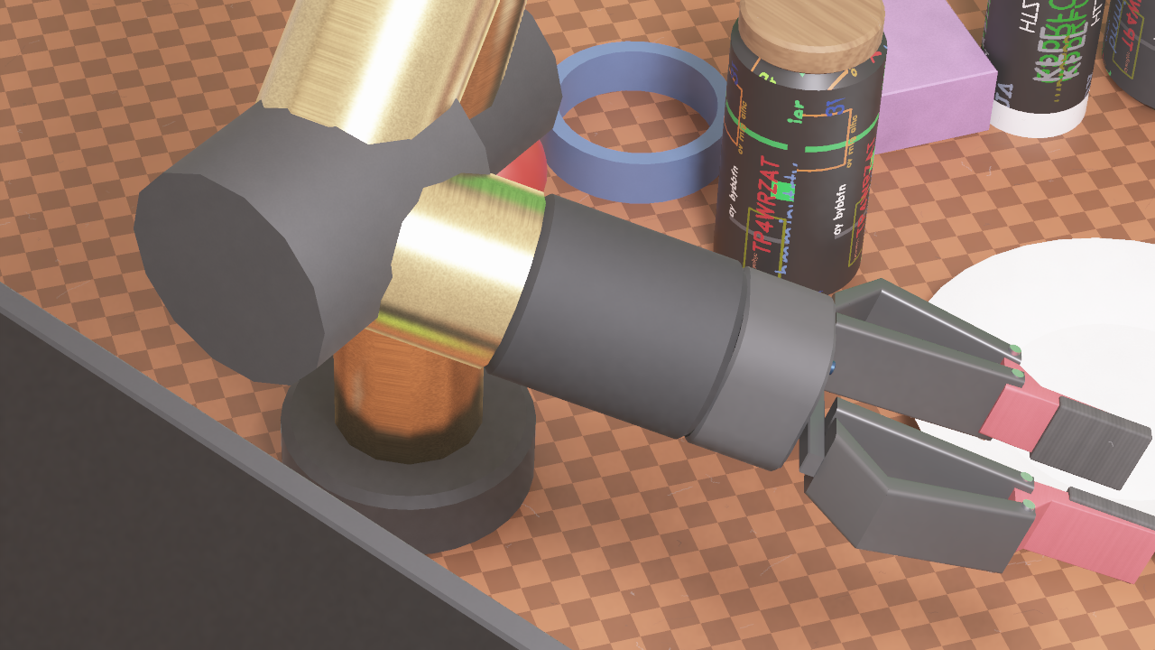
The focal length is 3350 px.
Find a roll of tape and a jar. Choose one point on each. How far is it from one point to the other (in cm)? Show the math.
Roll of tape: at (632, 168), depth ≈ 154.8 cm
Jar: at (800, 137), depth ≈ 144.3 cm
Gap across the image ≈ 7.1 cm
Depth gap = 154.8 - 144.3 = 10.5 cm
Distance = sqrt(gap across the image^2 + depth gap^2) = sqrt(7.1^2 + 10.5^2) = 12.7 cm
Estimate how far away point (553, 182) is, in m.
1.57
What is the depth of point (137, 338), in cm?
148.4
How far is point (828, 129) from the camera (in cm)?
144.1
